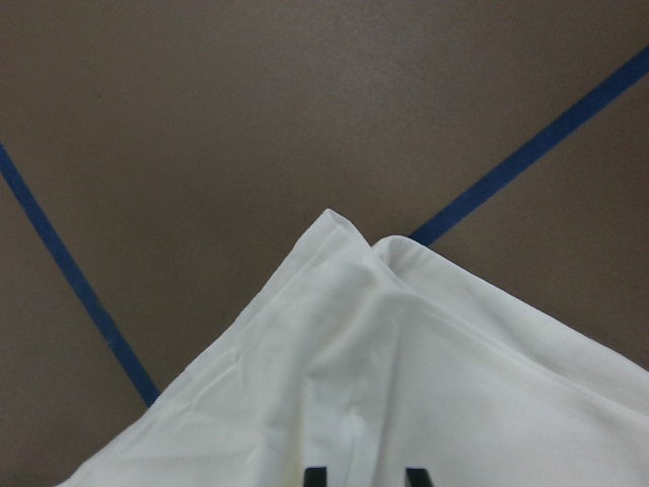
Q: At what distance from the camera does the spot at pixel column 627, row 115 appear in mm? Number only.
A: 215
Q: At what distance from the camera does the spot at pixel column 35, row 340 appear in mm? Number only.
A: 263
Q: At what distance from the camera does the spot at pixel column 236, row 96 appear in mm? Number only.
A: 256
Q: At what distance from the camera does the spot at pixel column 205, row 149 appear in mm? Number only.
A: 256
